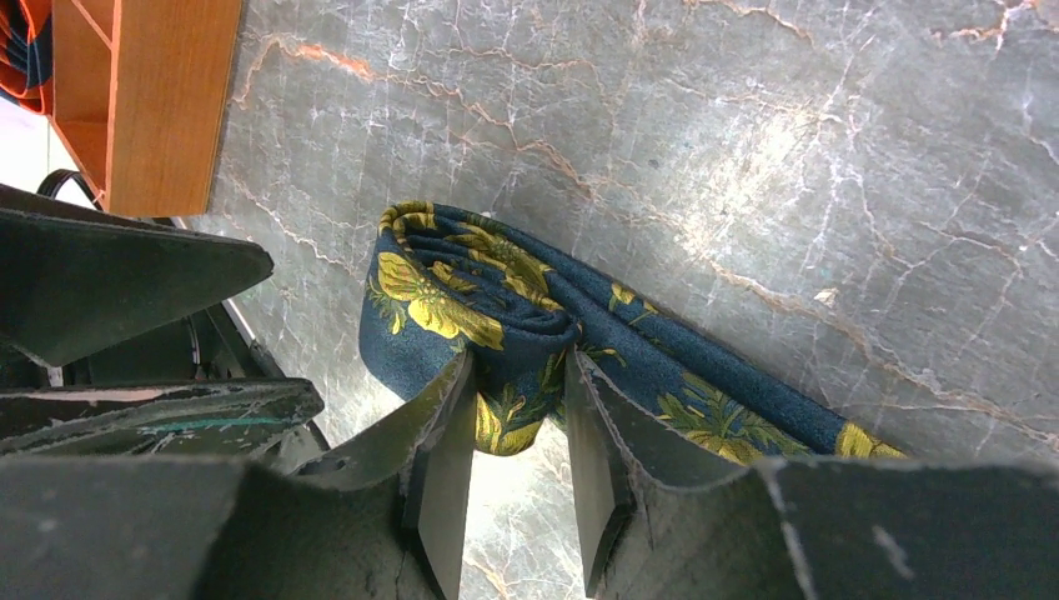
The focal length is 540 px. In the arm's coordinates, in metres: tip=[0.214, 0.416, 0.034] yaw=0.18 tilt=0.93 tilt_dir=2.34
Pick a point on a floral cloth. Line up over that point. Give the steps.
Floral cloth: at (476, 288)
Going straight down, the gripper lands at: (521, 362)
Offset right in the image ≈ -0.013 m
Offset up in the image ≈ 0.021 m
Image right, in the arm's axes = (cos(yaw), sin(yaw)) = (cos(0.18), sin(0.18)) = (0.984, 0.179)
Image up, in the arm's axes = (-sin(yaw), cos(yaw)) = (-0.179, 0.984)
Move = offset right · image right + offset up · image up = -0.013 · (0.984, 0.179) + 0.021 · (-0.179, 0.984) = (-0.017, 0.018) m
New position = tip + move = (0.214, 0.416) + (-0.017, 0.018) = (0.197, 0.434) m
Length of the move = √((-0.017)² + 0.018²) = 0.025 m
Lined up to begin with (within 0.02 m)? 0.025 ≥ 0.02, so no
